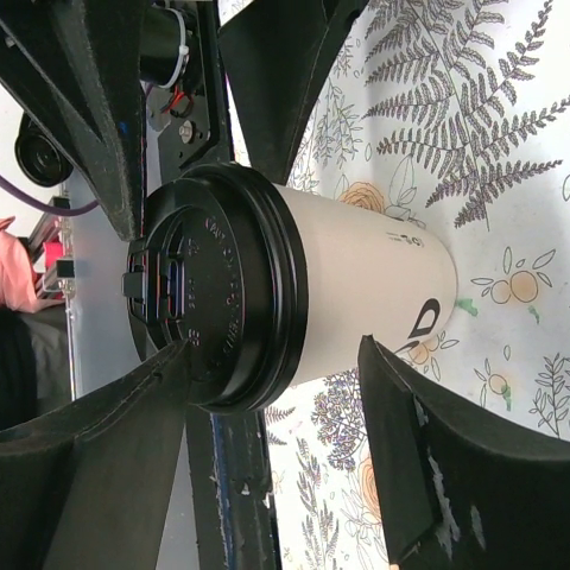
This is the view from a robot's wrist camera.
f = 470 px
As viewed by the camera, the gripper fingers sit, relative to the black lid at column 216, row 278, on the right.
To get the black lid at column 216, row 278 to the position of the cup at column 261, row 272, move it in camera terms 1.4 cm to the right, 0.2 cm up and 0.8 cm back.
